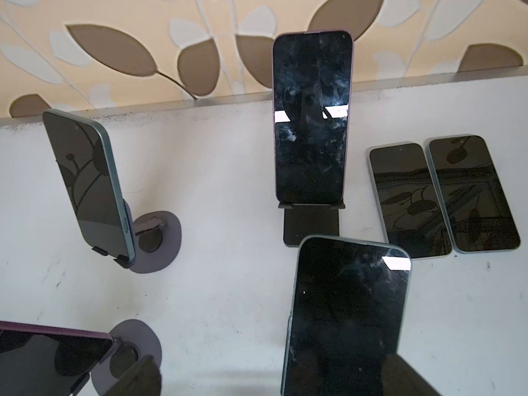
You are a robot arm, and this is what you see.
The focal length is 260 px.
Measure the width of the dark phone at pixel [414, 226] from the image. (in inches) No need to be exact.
The dark phone at pixel [414, 226]: about 3in.

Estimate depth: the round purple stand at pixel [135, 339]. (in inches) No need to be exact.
13in, roughly.

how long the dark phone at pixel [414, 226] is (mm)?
It's 145mm long.

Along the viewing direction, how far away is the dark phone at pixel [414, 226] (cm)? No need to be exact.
32cm, roughly.

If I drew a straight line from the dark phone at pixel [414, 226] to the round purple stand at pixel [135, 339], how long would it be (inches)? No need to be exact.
About 14in apart.

